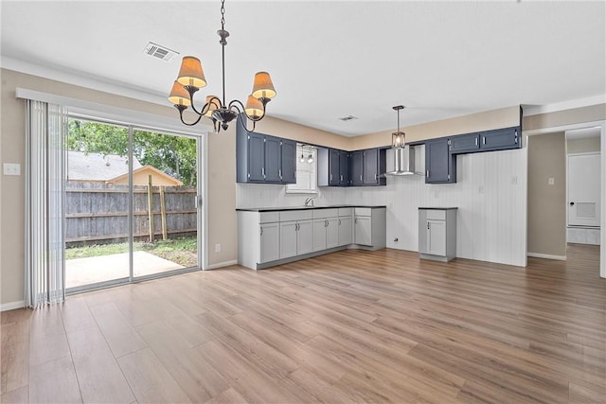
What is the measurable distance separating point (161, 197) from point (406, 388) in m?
3.84

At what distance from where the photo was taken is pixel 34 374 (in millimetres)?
1863

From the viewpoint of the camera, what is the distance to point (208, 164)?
4508 mm

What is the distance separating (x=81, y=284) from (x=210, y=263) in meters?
1.64

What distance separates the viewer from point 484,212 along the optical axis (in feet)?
16.7

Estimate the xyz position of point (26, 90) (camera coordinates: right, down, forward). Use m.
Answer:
(-2.93, -1.18, 2.97)

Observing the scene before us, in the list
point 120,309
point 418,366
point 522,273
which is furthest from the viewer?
point 522,273

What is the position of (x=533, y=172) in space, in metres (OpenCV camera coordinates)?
(4.57, -0.58, 5.56)

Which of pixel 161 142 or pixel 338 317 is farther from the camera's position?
pixel 161 142

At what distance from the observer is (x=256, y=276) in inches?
163

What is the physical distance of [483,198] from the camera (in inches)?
201

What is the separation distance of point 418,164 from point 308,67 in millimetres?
3772

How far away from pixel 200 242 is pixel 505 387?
4052 millimetres

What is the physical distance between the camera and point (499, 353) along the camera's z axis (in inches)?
81.4

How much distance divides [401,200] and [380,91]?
115 inches

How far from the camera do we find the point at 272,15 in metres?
2.25

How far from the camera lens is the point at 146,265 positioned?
13.3ft

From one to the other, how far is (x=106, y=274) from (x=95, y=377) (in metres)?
2.30

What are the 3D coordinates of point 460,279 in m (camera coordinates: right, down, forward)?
(2.20, 1.08, 3.92)

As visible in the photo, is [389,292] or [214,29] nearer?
[214,29]

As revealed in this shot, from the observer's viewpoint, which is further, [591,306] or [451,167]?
[451,167]

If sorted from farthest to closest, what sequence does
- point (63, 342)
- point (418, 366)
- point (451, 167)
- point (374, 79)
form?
point (451, 167)
point (374, 79)
point (63, 342)
point (418, 366)

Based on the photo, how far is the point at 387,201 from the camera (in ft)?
21.1
